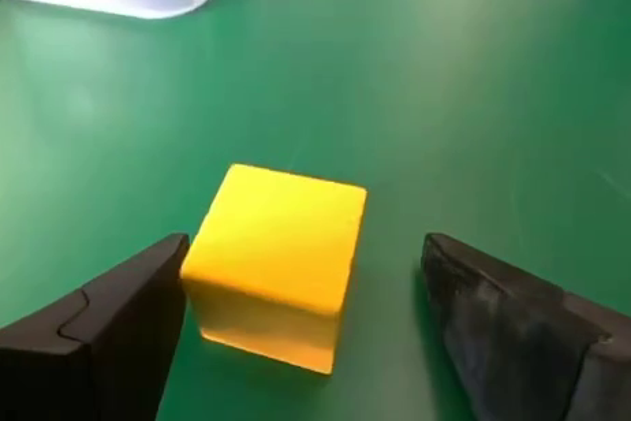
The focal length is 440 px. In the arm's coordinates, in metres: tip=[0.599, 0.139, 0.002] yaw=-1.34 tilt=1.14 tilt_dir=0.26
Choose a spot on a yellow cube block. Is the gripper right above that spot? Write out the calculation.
Yellow cube block: pixel (275, 264)
Spot straight below the gripper: (311, 256)
Offset right in the image: about -0.008 m
Offset up in the image: about -0.021 m
Image right, in the arm's axes = (cos(yaw), sin(yaw)) = (cos(-1.34), sin(-1.34)) = (0.229, -0.973)
Image up, in the arm's axes = (-sin(yaw), cos(yaw)) = (0.973, 0.229)
Move = offset right * image right + offset up * image up = -0.008 * (0.229, -0.973) + (-0.021) * (0.973, 0.229) = (-0.022, 0.003) m
Target = tip + move = (0.599, 0.139) + (-0.022, 0.003) = (0.577, 0.142) m
Distance to move = sqrt((-0.022)^2 + 0.003^2) = 0.022 m
Lined up (within 0.02 m)? 0.022 >= 0.02, so no
